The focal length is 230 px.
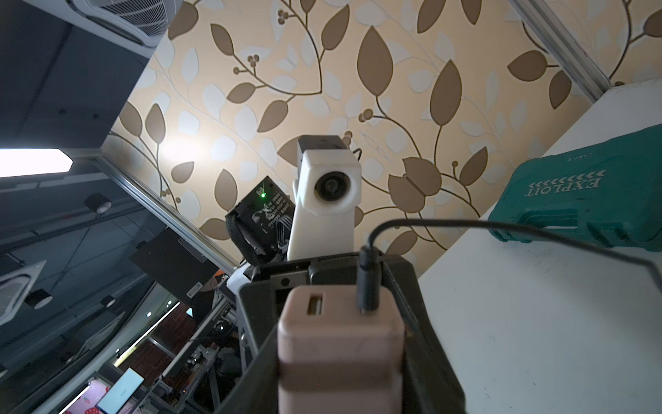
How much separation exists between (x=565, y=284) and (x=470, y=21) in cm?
59.8

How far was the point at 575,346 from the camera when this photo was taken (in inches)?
12.01

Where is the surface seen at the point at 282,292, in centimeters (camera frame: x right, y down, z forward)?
(-3.7, 5.7, 16.0)

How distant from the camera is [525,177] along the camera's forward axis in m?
0.515

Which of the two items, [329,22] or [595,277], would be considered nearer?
[595,277]

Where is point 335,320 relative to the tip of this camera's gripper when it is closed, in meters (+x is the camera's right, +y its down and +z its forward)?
(-0.001, -0.012, -0.013)

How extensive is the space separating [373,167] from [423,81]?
0.250 meters

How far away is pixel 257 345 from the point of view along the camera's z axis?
0.393 ft

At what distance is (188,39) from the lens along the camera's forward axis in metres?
0.603

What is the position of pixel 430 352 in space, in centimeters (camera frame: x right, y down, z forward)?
(4.3, 6.4, 10.6)

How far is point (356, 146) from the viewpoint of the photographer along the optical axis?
66.8 centimetres

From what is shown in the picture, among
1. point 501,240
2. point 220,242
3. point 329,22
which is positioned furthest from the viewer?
point 220,242

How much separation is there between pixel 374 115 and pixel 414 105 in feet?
0.365

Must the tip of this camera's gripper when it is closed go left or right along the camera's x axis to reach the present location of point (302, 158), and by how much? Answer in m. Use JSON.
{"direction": "left", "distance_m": 0.024}

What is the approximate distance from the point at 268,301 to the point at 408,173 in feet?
2.005

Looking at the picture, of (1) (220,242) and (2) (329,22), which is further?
(1) (220,242)

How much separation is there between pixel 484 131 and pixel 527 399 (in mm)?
573

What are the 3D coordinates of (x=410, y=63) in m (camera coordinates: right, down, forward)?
(0.197, -0.344, 0.616)

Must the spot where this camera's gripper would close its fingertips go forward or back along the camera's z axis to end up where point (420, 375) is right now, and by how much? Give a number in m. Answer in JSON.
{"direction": "back", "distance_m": 0.024}

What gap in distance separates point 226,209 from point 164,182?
200mm

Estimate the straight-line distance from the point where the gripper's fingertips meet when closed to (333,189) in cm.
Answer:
8.9

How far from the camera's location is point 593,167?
396mm

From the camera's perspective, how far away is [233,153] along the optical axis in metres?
0.675

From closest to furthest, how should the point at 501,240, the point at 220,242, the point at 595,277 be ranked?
the point at 595,277 → the point at 501,240 → the point at 220,242

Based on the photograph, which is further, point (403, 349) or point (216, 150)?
point (216, 150)

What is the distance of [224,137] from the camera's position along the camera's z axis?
66.3 cm

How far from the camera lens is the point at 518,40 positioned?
59.8cm
